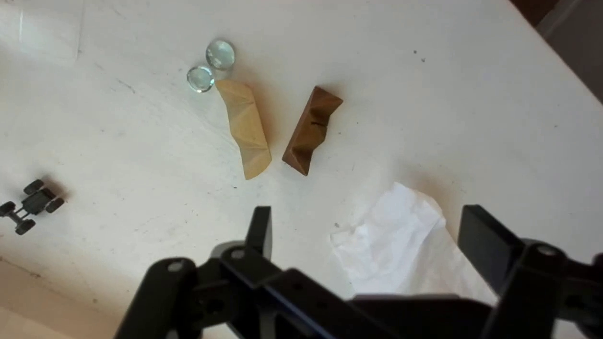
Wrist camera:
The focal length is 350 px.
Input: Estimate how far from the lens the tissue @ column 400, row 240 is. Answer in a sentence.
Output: The tissue @ column 400, row 240 lies at roughly 0.286 m from the camera.
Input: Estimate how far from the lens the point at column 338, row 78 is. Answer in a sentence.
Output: The point at column 338, row 78 lies at roughly 0.268 m from the camera.
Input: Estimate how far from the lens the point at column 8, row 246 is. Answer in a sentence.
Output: The point at column 8, row 246 lies at roughly 0.291 m from the camera.
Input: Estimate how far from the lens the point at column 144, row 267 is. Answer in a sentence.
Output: The point at column 144, row 267 lies at roughly 0.306 m from the camera.
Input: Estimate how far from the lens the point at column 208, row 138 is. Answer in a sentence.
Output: The point at column 208, row 138 lies at roughly 0.274 m from the camera.
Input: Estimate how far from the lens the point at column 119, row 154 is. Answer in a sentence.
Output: The point at column 119, row 154 lies at roughly 0.272 m from the camera.
